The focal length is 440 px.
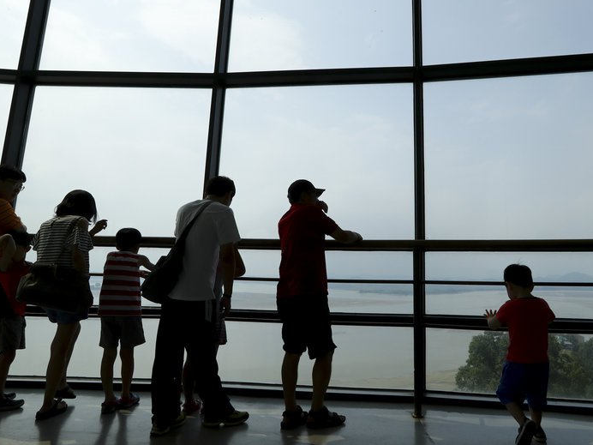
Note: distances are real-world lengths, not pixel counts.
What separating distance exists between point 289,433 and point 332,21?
3101mm

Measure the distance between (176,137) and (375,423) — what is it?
2.55 m

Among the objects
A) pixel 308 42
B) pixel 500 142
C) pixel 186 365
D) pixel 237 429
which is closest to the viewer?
pixel 237 429

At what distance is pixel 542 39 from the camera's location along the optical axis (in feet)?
10.1

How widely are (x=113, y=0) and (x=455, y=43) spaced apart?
2.91 meters

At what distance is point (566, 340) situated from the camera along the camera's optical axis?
7.78 ft

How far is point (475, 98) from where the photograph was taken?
316cm

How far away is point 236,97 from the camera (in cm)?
355

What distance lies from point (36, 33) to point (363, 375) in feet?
12.1

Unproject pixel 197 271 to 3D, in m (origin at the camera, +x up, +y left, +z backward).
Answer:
(-0.23, 0.46, -2.15)

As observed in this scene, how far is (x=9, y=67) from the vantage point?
3726 mm

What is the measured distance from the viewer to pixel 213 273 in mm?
2190

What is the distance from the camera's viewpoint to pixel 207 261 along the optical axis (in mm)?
2166

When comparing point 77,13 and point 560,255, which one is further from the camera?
point 77,13

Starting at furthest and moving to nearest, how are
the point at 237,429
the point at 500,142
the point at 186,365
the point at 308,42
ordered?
the point at 308,42, the point at 500,142, the point at 186,365, the point at 237,429

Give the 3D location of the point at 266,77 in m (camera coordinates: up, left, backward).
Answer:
(1.13, 0.21, -3.47)

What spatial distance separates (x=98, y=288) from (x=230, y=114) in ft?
5.15

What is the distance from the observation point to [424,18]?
336 cm

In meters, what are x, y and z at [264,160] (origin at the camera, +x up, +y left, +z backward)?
(0.47, 0.23, -3.42)

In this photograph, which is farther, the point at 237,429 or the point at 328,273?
the point at 328,273

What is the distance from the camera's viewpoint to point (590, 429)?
1981 millimetres

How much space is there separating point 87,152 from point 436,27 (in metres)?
2.91
